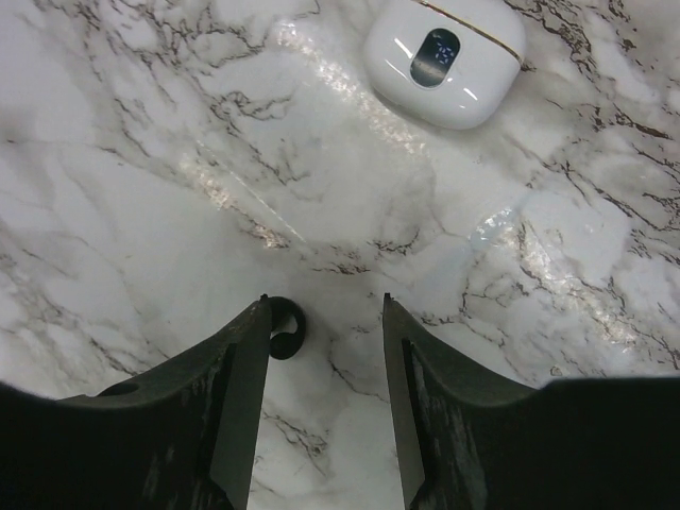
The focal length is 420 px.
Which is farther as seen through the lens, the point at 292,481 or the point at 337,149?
the point at 292,481

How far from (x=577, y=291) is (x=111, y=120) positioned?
213 millimetres

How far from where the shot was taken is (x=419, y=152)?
0.548ft

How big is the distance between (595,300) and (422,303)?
0.222 ft

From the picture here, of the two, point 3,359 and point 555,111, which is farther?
point 3,359

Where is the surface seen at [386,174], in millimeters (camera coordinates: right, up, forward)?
(18, 34, 170)

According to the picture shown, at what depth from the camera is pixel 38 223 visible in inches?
7.88

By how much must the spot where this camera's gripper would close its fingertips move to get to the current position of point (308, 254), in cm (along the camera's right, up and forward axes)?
(-0.9, 2.1, 3.1)

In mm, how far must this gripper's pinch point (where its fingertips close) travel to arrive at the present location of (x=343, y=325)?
35

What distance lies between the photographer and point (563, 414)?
3.4 cm

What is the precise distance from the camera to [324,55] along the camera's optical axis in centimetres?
16.8

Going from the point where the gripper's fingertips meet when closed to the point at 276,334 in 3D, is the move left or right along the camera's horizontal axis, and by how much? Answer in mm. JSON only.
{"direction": "left", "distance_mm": 23}

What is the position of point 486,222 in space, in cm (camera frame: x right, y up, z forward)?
(5.7, 1.4, 16.6)

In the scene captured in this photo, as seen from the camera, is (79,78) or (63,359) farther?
(63,359)

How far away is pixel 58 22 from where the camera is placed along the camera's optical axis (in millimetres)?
185

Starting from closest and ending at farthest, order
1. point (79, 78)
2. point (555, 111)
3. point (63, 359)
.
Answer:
point (555, 111), point (79, 78), point (63, 359)

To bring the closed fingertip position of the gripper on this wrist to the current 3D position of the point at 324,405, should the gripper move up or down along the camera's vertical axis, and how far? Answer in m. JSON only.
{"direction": "down", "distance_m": 0.047}

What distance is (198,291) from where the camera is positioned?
0.626ft

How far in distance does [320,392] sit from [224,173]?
0.347 feet

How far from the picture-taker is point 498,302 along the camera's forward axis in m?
0.169

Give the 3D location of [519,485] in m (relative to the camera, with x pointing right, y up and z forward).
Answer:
(0.019, -0.024, 0.044)

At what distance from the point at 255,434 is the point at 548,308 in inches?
4.77

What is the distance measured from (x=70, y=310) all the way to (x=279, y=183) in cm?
12.5

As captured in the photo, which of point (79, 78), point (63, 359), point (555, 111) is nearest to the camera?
point (555, 111)

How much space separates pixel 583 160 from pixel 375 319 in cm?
10.3

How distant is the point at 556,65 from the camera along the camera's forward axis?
0.155m

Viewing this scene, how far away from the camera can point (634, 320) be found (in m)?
0.162
